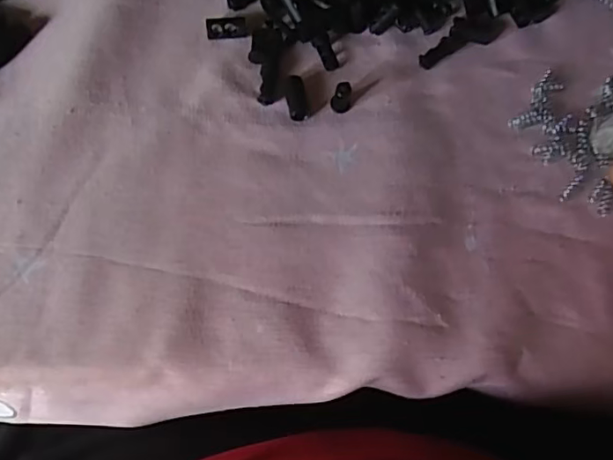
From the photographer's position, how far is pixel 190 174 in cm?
23.1

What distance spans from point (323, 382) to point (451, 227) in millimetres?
80

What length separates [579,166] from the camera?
9.12 inches

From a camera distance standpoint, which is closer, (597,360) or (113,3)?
(597,360)

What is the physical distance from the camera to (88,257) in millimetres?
218

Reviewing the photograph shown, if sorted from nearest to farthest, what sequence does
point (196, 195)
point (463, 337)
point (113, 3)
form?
point (463, 337) → point (196, 195) → point (113, 3)

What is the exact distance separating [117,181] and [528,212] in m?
0.172

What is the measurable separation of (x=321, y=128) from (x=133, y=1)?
108 mm

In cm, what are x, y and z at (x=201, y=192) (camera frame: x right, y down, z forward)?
(-4.4, -1.6, 22.9)

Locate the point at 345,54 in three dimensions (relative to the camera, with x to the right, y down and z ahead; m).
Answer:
(0.018, -0.081, 0.251)

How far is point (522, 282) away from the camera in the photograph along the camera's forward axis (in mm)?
215

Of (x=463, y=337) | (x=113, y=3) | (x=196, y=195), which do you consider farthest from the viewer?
(x=113, y=3)

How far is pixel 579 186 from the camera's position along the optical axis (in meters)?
0.230

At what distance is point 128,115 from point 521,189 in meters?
0.172

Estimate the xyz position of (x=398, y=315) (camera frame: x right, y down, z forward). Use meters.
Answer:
(0.035, 0.032, 0.209)

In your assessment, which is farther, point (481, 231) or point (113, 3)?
point (113, 3)

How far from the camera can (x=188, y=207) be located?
0.227 meters

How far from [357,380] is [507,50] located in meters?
0.164

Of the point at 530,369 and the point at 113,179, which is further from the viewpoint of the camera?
the point at 113,179

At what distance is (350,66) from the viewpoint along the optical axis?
24.9 cm

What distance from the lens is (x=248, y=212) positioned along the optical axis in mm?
226

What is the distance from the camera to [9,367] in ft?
0.684

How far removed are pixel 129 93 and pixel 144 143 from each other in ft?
0.084
